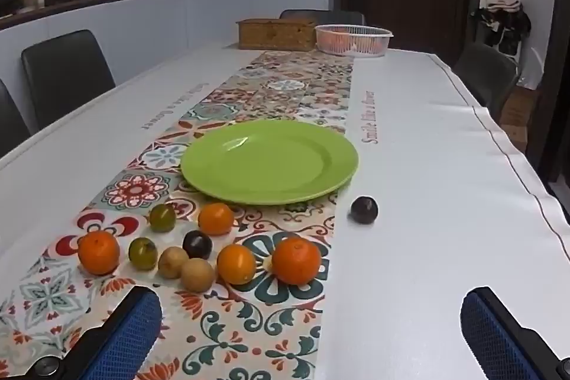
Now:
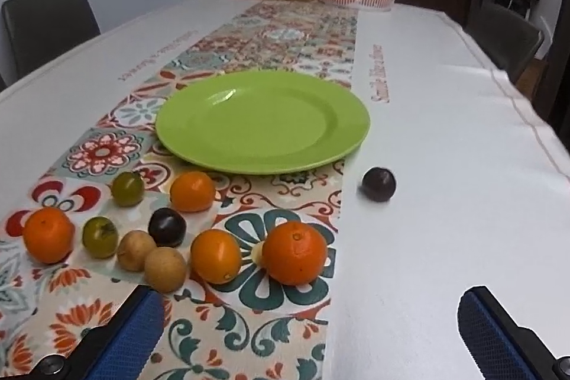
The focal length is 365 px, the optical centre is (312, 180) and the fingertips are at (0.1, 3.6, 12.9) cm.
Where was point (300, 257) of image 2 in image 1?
[300, 261]
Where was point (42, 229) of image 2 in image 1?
[94, 247]
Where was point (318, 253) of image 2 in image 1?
[314, 259]
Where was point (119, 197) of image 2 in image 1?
[156, 224]
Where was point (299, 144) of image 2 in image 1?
[299, 180]
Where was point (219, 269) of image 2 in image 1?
[239, 273]
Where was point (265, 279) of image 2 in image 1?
[274, 281]
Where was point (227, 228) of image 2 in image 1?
[244, 245]
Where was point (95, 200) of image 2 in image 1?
[134, 227]
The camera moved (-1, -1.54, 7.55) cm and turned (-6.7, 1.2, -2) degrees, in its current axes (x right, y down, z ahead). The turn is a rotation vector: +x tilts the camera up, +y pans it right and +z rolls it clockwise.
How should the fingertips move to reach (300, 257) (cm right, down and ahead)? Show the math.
In image 1: (300, 261)
Lens distortion: small
Corrected for the turn = (300, 261) rotated by (6.7, -1.2, 2) degrees = (291, 217)
Disparity in y = 217 − 257 = -40 px
Pixels from centre = 217 − 180 = 37 px
Depth = (focal length × move down − pixels from centre × move ahead) / disparity = (365 × (-1.54) − 37 × 7.55) / (-40) = (-562.1 − 279.35) / (-40) = -841.45 / (-40) = 21.0 cm
Right of the camera = (x − centre x) × depth / focal length = (300 − 312) × 21.0 / 365 = -0.7 cm
Down from the camera = (y − centre y) × depth / focal length = (257 − 180) × 21.0 / 365 = 4.4 cm
Offset = (right, down, depth) − fingertips = (-0.7, 4.4, 21.0) − (0.1, 3.6, 12.9) = (-0.8, 0.8, 8.1) cm
Between the fingers? no
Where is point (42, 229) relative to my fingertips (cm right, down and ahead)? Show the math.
In image 1: (94, 247)
Lens distortion: too large to triangulate
Depth by eye ≈ 20.1 cm
Right of the camera ≈ -18.8 cm
Down from the camera ≈ 3.5 cm
Offset = (right, down, depth) − fingertips = (-18.8, 3.5, 20.1) − (0.1, 3.6, 12.9) = (-18.9, -0.1, 7.2) cm
Between the fingers? no
